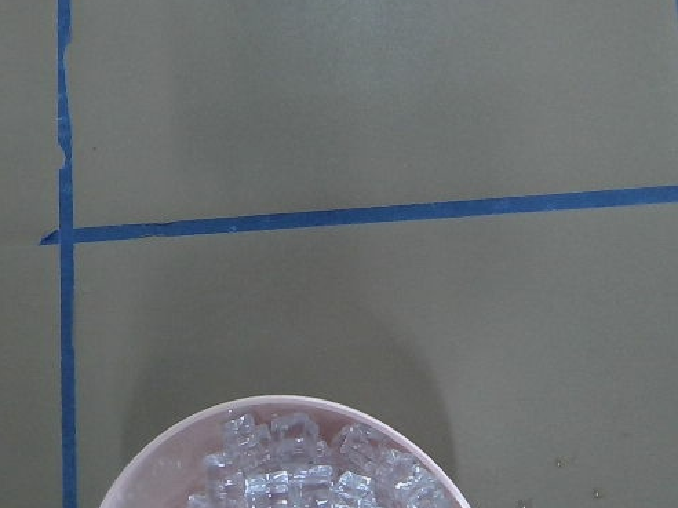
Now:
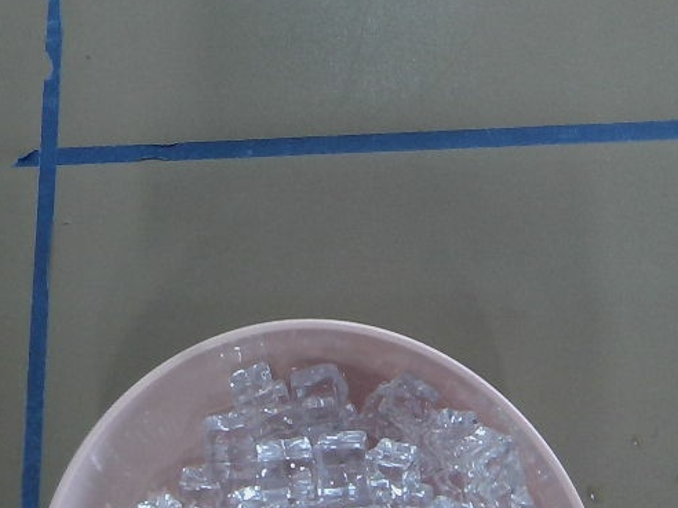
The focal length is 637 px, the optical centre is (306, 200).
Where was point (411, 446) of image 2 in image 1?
[367, 478]
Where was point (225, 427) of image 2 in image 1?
[221, 463]
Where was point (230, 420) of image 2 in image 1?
[225, 458]
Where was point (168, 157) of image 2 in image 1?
[166, 234]
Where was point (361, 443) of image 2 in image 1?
[328, 477]
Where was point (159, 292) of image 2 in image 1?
[164, 348]
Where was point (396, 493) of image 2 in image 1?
out of view
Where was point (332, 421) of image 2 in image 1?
[305, 459]
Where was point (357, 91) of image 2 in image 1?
[322, 172]
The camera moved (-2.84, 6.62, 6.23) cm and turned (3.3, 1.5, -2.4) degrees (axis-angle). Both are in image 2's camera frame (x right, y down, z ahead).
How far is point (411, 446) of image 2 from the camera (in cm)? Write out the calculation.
Match in image 1: (367, 478)
Lens distortion: small
Without the rotation = (367, 478) rotated by (-3.3, -1.5, 2.4) degrees = (339, 524)
Disparity in y = 524 - 446 = 78 px
Pixels from centre = 524 - 200 = 324 px
Depth = (focal length * move down - pixels from centre * move ahead) / disparity = (637 * 6.62 - 324 * 6.23) / 78 = (4216.94 - 2018.52) / 78 = 2198.42 / 78 = 28.2 cm
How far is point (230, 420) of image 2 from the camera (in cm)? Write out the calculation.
Match in image 1: (225, 458)
Lens distortion: small
Without the rotation = (225, 458) rotated by (-3.3, -1.5, 2.4) degrees = (194, 499)
Disparity in y = 499 - 420 = 79 px
Pixels from centre = 499 - 200 = 299 px
Depth = (focal length * move down - pixels from centre * move ahead) / disparity = (637 * 6.62 - 299 * 6.23) / 79 = (4216.94 - 1862.77) / 79 = 2354.17 / 79 = 29.8 cm
